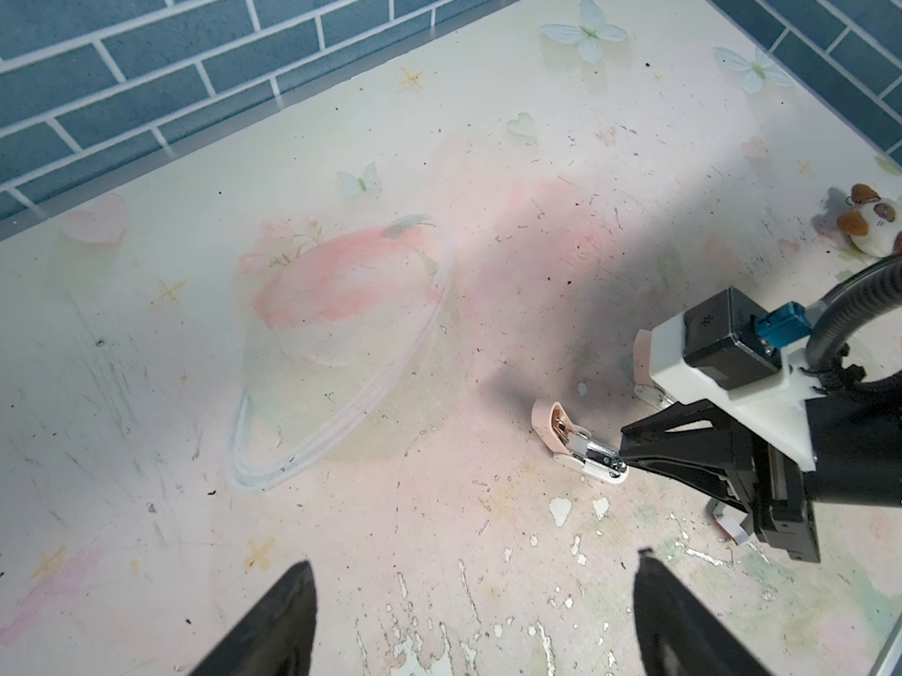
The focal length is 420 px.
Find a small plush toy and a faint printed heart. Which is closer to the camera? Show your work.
Small plush toy: pixel (881, 227), depth ≈ 46.0 cm
Faint printed heart: pixel (95, 225), depth ≈ 37.3 cm
Comparison: 37.3 < 46.0
Answer: faint printed heart
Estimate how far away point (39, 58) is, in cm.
31.9
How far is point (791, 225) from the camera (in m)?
0.488
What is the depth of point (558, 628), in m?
0.318
